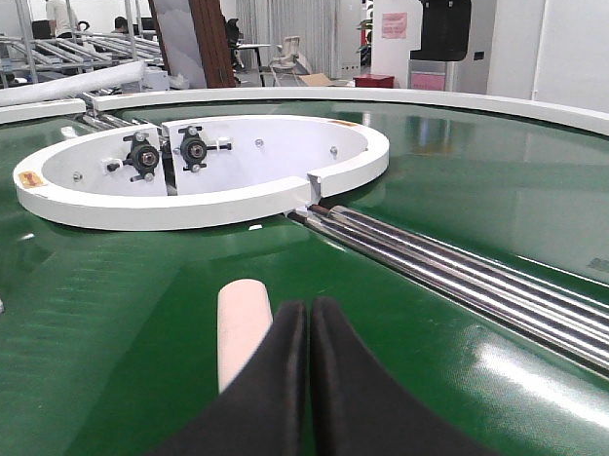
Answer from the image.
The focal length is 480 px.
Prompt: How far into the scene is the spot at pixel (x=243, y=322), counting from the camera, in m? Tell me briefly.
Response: The spot at pixel (x=243, y=322) sits about 0.333 metres away.

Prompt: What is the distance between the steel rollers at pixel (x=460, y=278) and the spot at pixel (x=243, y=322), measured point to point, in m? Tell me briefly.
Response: About 0.261 metres, straight-line.

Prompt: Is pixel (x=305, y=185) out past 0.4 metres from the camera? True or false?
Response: True

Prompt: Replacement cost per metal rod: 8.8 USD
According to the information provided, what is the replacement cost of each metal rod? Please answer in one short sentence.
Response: The replacement cost of each metal rod is 8.8 USD.

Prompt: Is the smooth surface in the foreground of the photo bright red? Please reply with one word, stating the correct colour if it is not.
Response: Green

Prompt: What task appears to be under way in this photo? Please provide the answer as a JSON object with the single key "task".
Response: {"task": "handling or picking up the pale, rounded strip in front of the gripper, although the exact purpose is unclear"}

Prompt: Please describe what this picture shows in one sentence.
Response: The picture shows a dark gripper above a glossy green surface with a pale, rounded strip, a large white curved object bearing two dark fittings, and rows of metal rods, with pale cabinet-like shapes in the background.

